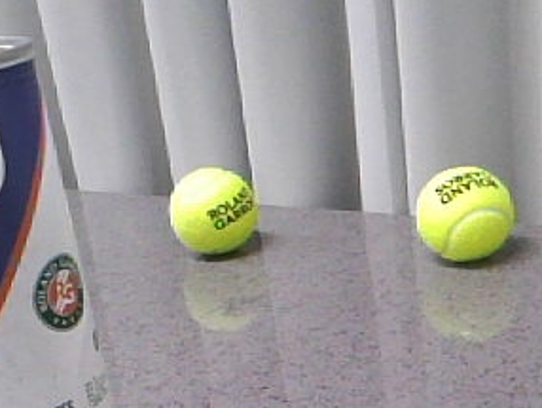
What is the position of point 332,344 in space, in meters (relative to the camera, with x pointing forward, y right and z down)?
(0.554, 0.037, 0.084)

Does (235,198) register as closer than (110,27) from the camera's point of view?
Yes

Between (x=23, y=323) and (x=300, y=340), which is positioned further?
(x=300, y=340)

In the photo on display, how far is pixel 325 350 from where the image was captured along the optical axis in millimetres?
547

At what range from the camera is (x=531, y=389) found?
46.9cm

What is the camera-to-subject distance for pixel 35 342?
346mm

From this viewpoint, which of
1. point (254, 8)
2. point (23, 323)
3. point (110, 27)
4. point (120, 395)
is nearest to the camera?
point (23, 323)

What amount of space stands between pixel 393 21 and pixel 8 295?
471 millimetres

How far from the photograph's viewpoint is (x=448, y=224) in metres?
0.624

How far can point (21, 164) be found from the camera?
12.93 inches

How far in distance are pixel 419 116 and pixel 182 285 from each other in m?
0.232

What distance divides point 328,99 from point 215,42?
0.119 metres

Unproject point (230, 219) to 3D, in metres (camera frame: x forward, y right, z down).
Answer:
(0.711, -0.031, 0.012)

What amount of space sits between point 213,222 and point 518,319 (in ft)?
0.831

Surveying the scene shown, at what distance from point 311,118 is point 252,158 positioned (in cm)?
6.9

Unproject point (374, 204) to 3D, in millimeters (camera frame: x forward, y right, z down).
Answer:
(795, 88, 0)

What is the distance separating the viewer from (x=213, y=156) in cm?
89.2

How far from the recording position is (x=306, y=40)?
31.25 inches

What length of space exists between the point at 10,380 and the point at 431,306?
310 mm

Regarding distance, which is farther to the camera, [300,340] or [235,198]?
[235,198]

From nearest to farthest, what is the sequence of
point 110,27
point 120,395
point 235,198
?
point 120,395, point 235,198, point 110,27

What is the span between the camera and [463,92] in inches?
28.53

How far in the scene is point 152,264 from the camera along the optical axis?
28.77 inches
